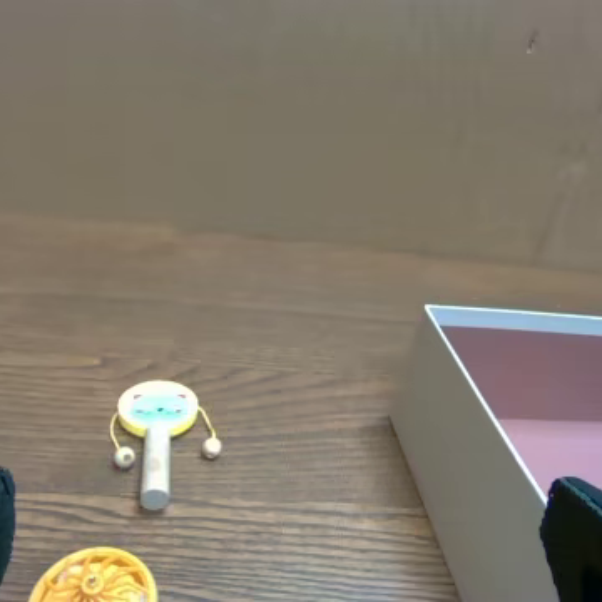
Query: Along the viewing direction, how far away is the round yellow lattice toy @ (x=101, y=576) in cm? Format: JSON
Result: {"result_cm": 22.7}
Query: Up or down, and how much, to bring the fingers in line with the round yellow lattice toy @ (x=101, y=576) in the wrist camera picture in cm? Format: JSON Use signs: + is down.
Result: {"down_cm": 13.1}
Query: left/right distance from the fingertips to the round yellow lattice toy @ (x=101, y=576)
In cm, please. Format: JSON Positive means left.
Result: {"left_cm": 7.6}
